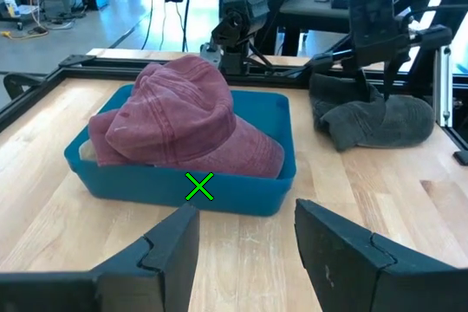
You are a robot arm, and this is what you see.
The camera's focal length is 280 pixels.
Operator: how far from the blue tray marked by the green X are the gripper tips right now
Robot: 19.1 cm
